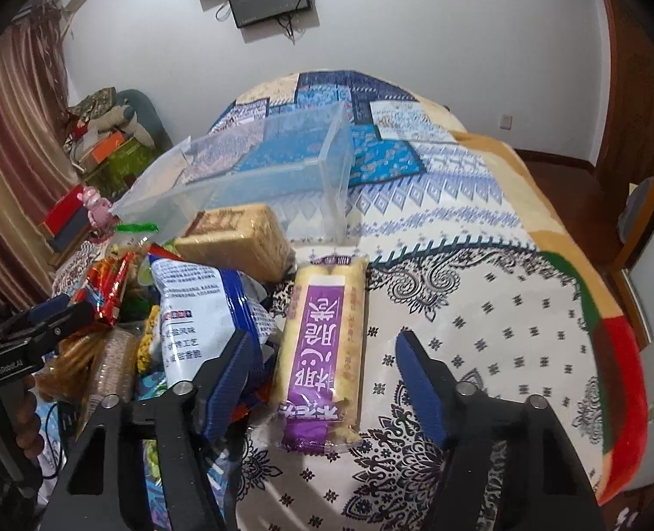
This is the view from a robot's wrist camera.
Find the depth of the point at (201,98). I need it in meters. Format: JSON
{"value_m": 1.268}

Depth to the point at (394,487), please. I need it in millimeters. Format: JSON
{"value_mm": 93}

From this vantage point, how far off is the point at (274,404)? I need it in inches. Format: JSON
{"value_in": 4.7}

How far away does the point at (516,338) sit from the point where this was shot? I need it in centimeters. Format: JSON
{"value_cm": 12.2}

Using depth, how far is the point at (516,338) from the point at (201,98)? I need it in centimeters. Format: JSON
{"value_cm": 179.2}

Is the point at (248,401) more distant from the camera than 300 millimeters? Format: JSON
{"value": false}

